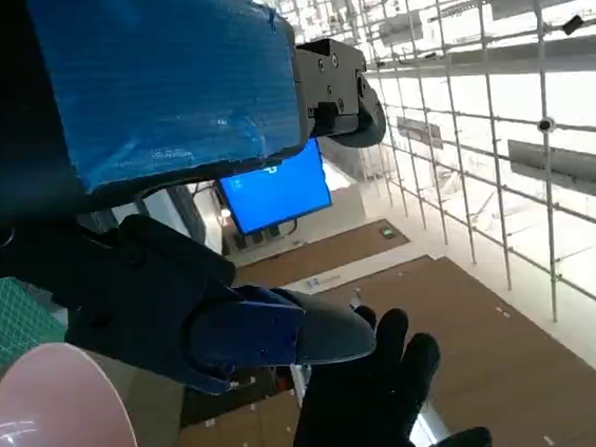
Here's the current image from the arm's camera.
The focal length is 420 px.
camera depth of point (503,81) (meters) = 2.868
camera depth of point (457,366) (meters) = 2.426
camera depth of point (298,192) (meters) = 1.379
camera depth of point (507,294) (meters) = 2.982
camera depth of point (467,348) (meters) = 2.529
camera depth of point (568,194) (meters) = 2.651
